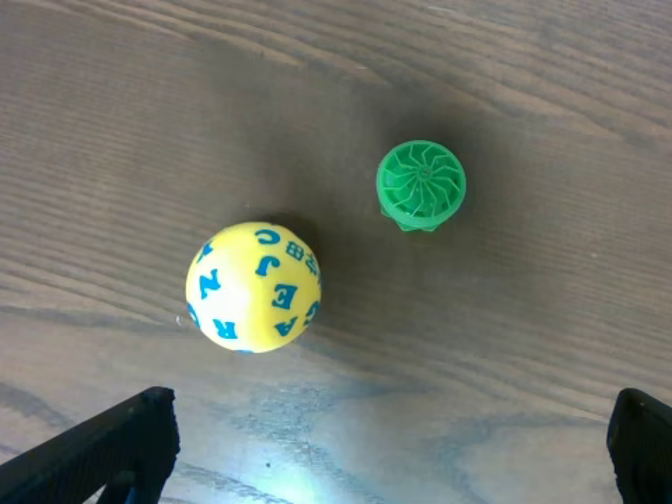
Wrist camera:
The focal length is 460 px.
The green toy, compared to the yellow ball, appears on the right side in the image.
For the yellow ball versus the green toy in the camera frame, the vertical direction is down.
